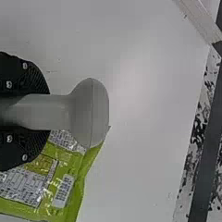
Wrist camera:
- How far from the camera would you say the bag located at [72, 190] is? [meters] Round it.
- 0.26 meters
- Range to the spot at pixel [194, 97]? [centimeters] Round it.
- 54 centimeters
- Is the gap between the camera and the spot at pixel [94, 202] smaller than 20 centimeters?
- No
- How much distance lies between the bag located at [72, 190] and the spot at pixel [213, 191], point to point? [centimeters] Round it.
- 223 centimeters
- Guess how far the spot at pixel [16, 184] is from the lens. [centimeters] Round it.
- 22 centimeters
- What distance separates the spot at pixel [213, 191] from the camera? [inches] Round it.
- 81 inches
